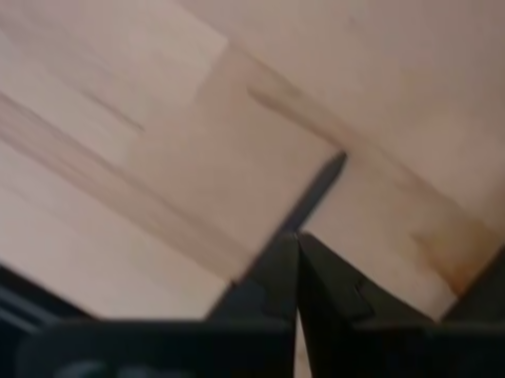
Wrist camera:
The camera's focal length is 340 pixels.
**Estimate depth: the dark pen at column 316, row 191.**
~20 cm

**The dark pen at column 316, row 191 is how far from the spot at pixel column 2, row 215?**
~19 cm

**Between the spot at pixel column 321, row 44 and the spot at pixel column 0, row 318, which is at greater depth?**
The spot at pixel column 0, row 318

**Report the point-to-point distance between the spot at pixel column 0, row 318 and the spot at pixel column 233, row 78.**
~22 cm

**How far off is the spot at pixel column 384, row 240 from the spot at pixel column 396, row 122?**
~7 cm

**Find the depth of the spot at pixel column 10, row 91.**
~20 cm

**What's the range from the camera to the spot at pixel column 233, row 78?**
~19 cm

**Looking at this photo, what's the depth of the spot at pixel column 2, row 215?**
~21 cm

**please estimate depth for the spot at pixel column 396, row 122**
~19 cm

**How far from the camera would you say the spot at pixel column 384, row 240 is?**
~21 cm

